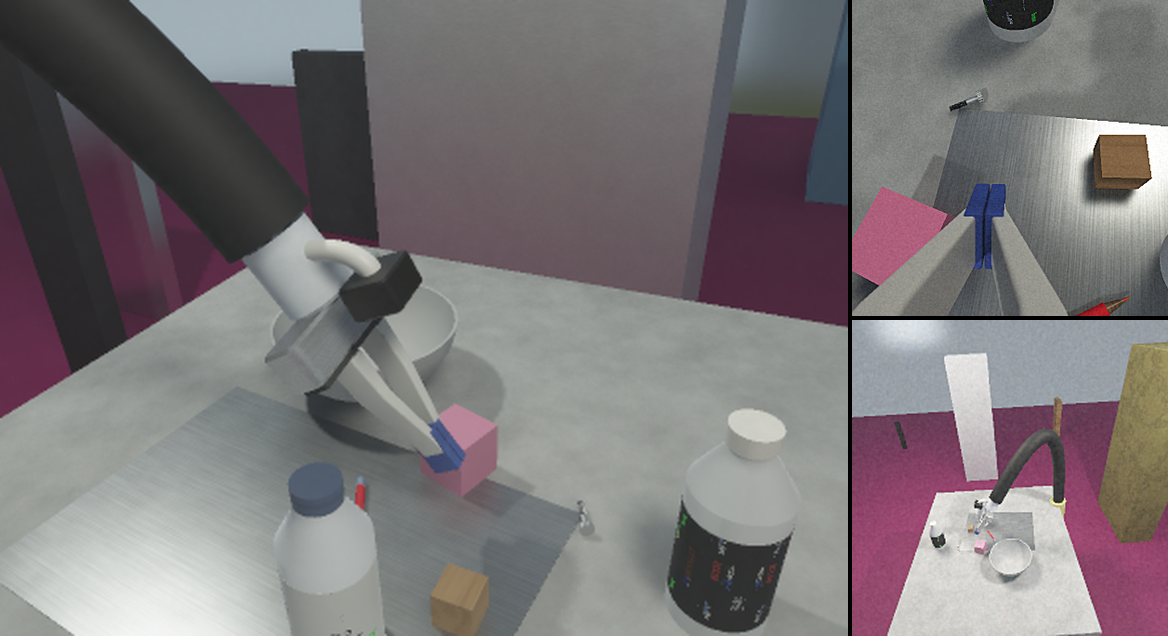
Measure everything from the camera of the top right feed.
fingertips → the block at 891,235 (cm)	6.1
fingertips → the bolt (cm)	11.1
